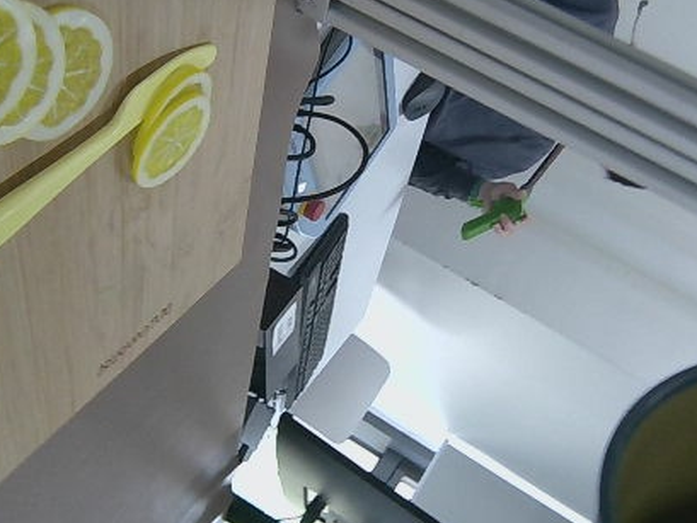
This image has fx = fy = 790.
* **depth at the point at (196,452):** 85.3 cm
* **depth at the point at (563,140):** 46.5 cm
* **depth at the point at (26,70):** 30.0 cm
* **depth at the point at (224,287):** 67.1 cm
